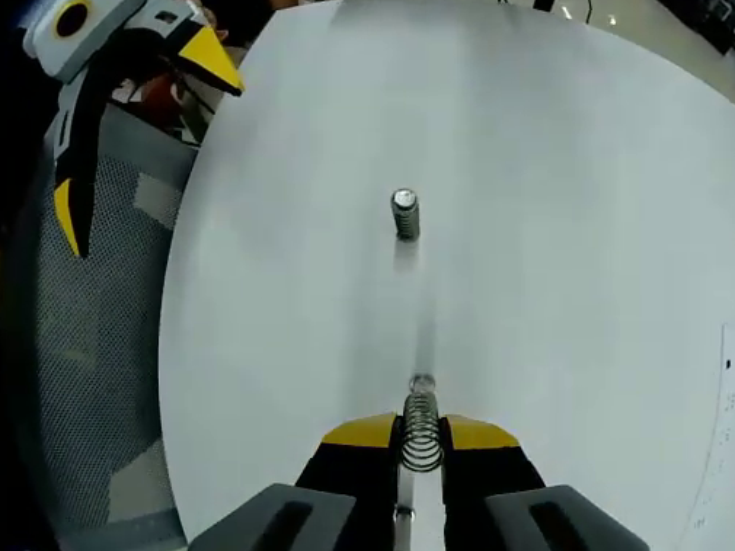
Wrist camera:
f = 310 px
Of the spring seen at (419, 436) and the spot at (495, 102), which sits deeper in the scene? spot at (495, 102)
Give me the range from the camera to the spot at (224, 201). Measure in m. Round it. 0.25
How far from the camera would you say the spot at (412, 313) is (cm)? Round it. 21
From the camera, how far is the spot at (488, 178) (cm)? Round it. 22
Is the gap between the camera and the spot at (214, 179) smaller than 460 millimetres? Yes.
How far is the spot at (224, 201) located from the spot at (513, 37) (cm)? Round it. 37
